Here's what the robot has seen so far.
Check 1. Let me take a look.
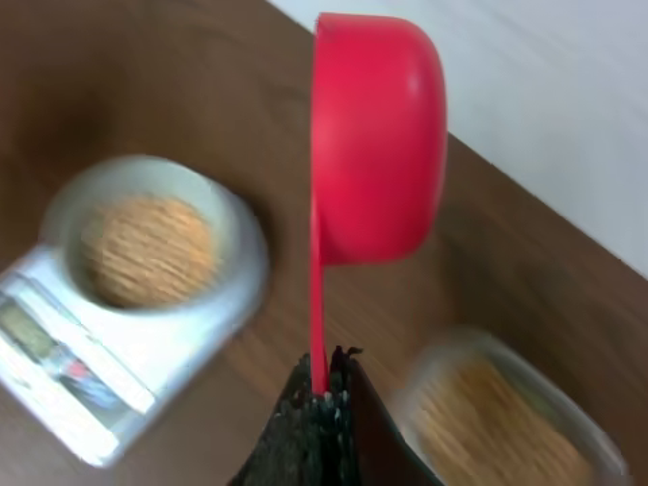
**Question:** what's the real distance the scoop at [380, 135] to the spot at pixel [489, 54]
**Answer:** 39.2 centimeters.

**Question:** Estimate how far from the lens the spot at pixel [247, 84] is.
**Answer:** 48.0 centimeters.

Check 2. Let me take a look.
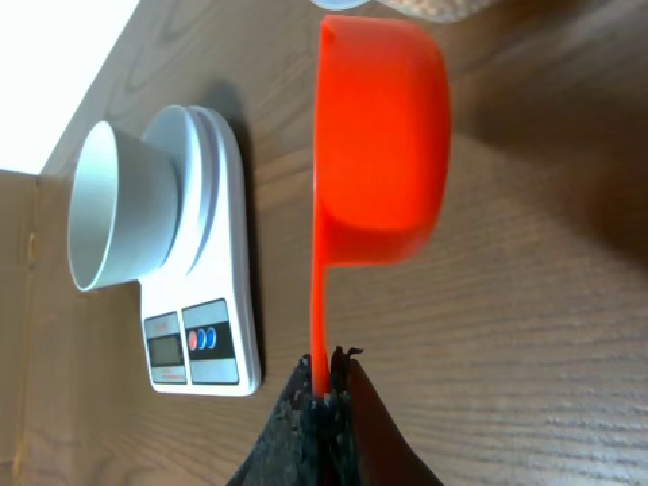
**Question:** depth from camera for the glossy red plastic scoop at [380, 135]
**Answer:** 8.9 centimeters.

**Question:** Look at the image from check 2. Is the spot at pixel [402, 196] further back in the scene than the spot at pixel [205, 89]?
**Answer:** No.

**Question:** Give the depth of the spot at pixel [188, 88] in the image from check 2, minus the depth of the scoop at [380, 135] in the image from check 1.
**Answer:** 31.2 centimeters.

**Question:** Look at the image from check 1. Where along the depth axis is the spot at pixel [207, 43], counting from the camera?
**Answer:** 49.2 centimeters.

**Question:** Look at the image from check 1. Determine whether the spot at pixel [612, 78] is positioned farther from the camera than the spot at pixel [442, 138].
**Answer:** Yes.

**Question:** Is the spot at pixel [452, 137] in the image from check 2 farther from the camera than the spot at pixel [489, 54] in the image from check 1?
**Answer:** No.

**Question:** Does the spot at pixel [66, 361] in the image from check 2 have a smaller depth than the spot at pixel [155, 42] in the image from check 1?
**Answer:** No.

